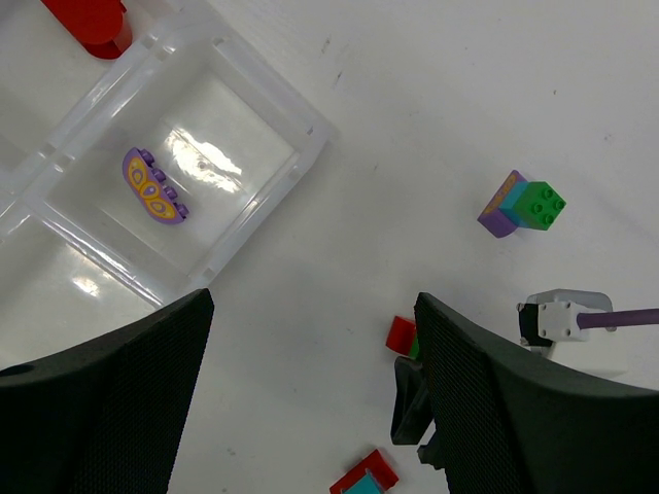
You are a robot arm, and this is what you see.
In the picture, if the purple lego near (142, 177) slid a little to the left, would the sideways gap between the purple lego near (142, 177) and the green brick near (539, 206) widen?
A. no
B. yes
B. yes
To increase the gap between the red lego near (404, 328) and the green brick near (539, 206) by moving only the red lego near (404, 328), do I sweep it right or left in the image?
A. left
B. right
A. left
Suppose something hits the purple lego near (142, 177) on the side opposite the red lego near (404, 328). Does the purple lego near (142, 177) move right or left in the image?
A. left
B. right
B. right
